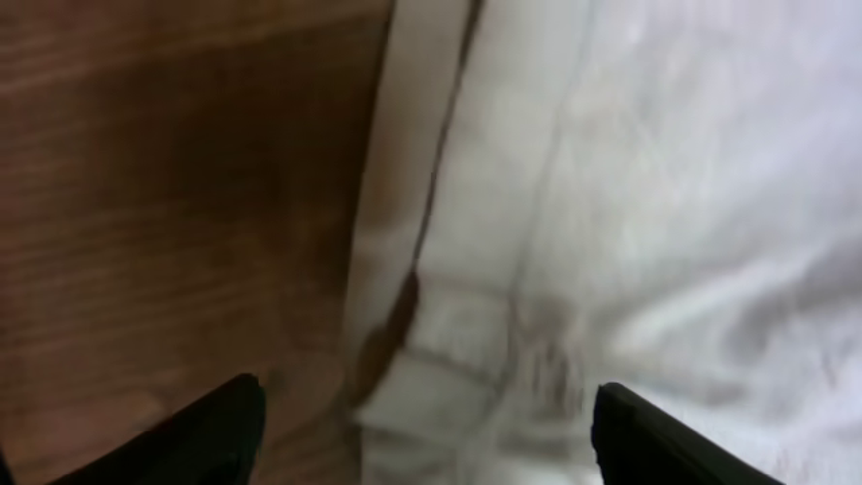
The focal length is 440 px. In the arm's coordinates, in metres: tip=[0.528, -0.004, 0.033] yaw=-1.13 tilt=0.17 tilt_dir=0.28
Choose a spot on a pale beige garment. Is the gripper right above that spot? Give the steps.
Pale beige garment: pixel (639, 262)
Spot straight below the gripper: (426, 317)
Offset right in the picture ≈ 0.063 m
Offset up in the picture ≈ 0.018 m
Picture right, in the arm's axes = (cos(yaw), sin(yaw)) = (cos(-1.13), sin(-1.13)) = (0.427, -0.904)
Picture up, in the arm's axes = (-sin(yaw), cos(yaw)) = (0.904, 0.427)
Move = offset right · picture right + offset up · picture up = 0.063 · (0.427, -0.904) + 0.018 · (0.904, 0.427) = (0.043, -0.049) m
Goal = tip + move = (0.528, -0.004) + (0.043, -0.049) = (0.571, -0.053) m
Distance to move = √(0.043² + (-0.049)²) = 0.065 m
Lined up (within 0.02 m)? 0.065 ≥ 0.02, so no
